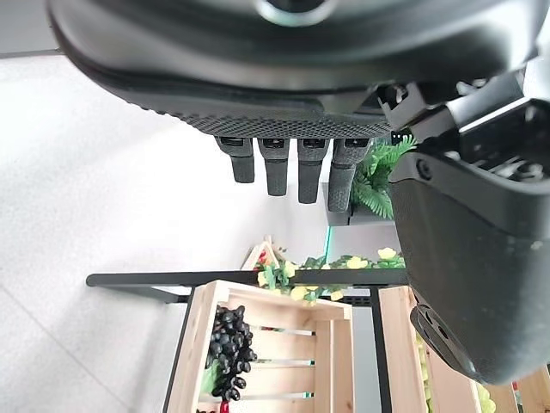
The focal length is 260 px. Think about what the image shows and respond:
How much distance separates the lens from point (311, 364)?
0.670 meters

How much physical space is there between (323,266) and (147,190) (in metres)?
0.626

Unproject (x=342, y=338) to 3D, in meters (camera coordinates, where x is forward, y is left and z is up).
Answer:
(0.643, -0.130, -0.301)

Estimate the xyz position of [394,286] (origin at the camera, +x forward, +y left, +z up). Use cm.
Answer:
(46.3, -18.4, -12.5)

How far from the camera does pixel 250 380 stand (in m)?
0.566

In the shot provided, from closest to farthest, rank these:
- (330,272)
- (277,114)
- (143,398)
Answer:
(277,114)
(330,272)
(143,398)

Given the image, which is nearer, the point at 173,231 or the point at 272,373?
the point at 272,373

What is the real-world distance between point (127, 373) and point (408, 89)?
2.957 feet

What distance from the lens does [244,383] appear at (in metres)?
0.523

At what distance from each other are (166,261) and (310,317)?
0.513 m

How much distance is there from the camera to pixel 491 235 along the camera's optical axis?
5.5 centimetres

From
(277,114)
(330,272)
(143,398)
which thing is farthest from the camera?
(143,398)

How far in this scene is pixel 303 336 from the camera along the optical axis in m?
0.686

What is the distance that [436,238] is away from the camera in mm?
69

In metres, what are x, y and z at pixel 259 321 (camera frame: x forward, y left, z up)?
(0.620, 0.071, -0.250)

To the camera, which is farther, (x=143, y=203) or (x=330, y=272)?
(x=143, y=203)

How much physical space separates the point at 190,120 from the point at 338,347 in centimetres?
68.0

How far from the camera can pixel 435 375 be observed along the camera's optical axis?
370 millimetres

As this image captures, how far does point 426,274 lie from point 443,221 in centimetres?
2.3

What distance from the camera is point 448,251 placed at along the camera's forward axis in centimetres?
6.7

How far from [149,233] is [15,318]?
1.225ft

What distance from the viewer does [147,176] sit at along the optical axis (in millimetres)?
847

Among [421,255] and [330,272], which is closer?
[421,255]
